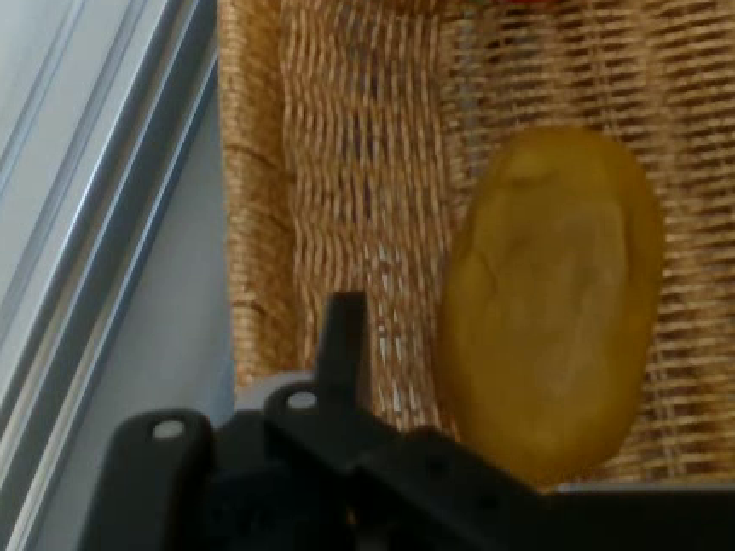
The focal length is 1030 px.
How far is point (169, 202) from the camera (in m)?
0.420
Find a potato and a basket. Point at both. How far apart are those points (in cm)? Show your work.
Potato: at (553, 299), depth ≈ 24.6 cm
Basket: at (292, 157), depth ≈ 29.9 cm
Gap across the image ≈ 7.6 cm
Depth gap = 29.9 − 24.6 = 5.3 cm
Distance = √(gap across the image² + depth gap²) = √(7.6² + 5.3²) = 9.3 cm
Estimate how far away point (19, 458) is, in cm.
39.1
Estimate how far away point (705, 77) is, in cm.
31.2
